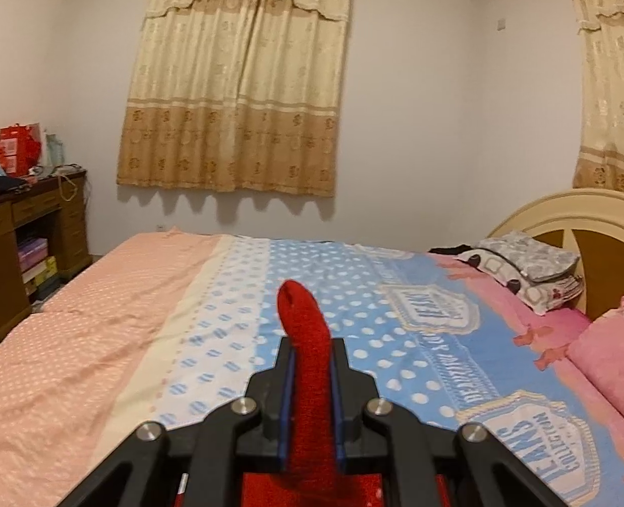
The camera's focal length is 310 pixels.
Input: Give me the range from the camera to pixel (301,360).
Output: It's 0.3 ft away.
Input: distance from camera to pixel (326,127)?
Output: That's 5.8 ft.
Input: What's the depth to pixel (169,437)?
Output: The depth is 0.2 ft.
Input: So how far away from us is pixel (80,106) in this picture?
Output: Roughly 5.0 ft.
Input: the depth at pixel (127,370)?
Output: Depth: 1.4 ft.
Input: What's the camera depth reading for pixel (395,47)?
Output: 5.4 ft or so.
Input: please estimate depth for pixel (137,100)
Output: Roughly 5.1 ft.
